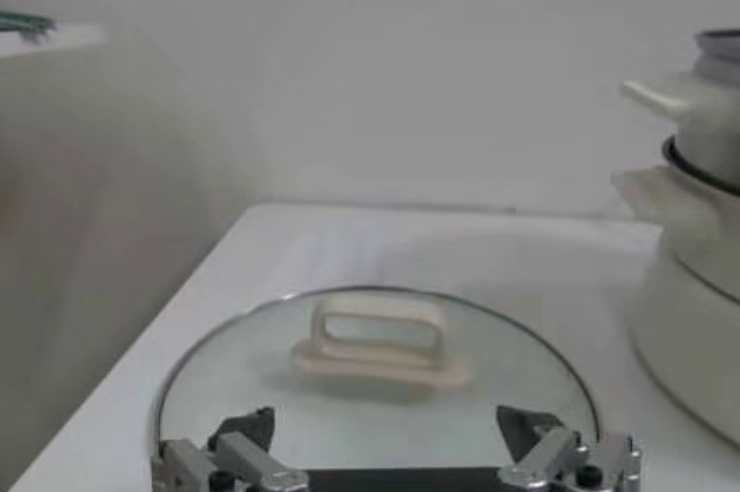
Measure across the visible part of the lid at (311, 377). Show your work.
Actual size ≈ 28.2 cm
Edges: (169, 377), (577, 377)
Apparent size = 577 − 169 = 408 px
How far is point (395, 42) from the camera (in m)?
0.608
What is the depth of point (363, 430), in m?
0.340
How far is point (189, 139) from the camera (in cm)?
68.5
